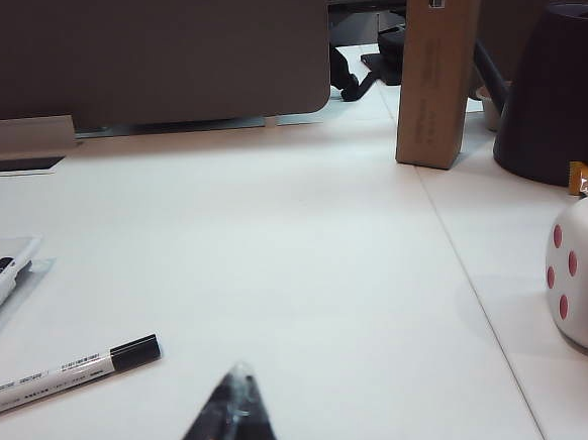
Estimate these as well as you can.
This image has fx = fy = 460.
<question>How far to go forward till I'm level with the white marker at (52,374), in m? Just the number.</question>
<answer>0.140</answer>
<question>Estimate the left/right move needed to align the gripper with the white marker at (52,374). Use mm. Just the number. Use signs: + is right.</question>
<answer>-148</answer>
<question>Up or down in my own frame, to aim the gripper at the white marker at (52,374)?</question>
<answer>down</answer>
